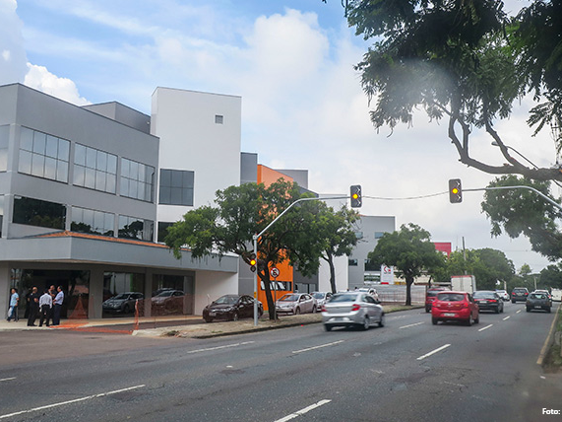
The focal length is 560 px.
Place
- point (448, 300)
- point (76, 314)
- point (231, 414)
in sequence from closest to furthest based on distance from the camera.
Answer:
1. point (231, 414)
2. point (448, 300)
3. point (76, 314)

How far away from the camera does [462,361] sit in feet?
45.9

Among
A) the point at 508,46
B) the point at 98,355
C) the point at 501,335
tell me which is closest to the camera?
the point at 508,46

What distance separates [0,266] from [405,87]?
25103mm

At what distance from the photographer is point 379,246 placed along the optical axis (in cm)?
5230

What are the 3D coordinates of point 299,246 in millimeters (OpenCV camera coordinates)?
(965, 1824, 29489)

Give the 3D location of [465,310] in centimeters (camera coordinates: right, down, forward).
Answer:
(854, 460, 2660)

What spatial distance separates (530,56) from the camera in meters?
8.47

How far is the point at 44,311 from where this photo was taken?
90.1 ft

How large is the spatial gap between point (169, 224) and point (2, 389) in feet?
108

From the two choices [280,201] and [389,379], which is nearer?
[389,379]

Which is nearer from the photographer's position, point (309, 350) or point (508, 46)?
point (508, 46)

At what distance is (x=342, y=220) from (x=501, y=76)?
34406 millimetres

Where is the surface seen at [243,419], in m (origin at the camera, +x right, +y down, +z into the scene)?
(-0.49, 2.74, 7.41)

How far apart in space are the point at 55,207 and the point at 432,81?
24691 millimetres

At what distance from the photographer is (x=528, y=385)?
10.8 metres

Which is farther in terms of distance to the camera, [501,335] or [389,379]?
[501,335]

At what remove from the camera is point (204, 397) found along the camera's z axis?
889cm

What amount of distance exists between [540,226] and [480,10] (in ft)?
106

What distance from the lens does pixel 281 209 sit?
97.2ft

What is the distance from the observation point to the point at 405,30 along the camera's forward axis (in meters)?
10.3

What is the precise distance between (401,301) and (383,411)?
213 feet

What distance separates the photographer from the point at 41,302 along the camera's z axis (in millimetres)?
26863
